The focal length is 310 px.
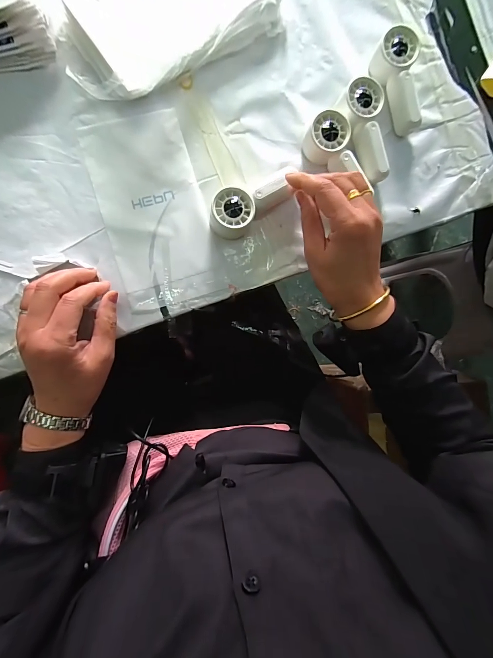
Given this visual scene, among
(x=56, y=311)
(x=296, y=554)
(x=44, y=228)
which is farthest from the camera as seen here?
(x=44, y=228)

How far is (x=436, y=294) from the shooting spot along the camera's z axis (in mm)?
1089

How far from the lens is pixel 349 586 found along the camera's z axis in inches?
6.82

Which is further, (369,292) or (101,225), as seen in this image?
(101,225)

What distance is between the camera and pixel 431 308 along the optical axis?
111.7 cm

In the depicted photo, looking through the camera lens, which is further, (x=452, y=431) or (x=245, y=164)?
(x=245, y=164)

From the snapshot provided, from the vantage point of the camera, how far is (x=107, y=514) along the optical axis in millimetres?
344

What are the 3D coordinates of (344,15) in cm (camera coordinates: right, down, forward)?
(12.0, -38.3, 38.5)

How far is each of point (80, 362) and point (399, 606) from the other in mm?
293

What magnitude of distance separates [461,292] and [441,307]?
34.4 cm

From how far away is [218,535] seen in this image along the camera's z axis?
0.205m

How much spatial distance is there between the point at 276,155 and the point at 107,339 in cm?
28.4

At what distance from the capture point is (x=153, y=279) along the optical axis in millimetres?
349

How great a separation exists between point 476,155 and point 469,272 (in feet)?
1.327

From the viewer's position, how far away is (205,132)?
36.2 centimetres

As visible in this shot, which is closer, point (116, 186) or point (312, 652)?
point (312, 652)

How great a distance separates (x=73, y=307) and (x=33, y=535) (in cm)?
21.3

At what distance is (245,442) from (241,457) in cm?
3.2

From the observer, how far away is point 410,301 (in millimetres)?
1196

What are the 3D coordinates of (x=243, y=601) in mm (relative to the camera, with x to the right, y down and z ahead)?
(-2, 147, 170)

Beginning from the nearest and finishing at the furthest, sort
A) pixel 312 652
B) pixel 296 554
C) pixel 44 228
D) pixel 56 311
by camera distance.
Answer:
pixel 312 652 < pixel 296 554 < pixel 56 311 < pixel 44 228

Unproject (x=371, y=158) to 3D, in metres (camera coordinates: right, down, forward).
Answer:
(0.145, -0.197, 0.363)

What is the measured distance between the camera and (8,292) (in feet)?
1.080
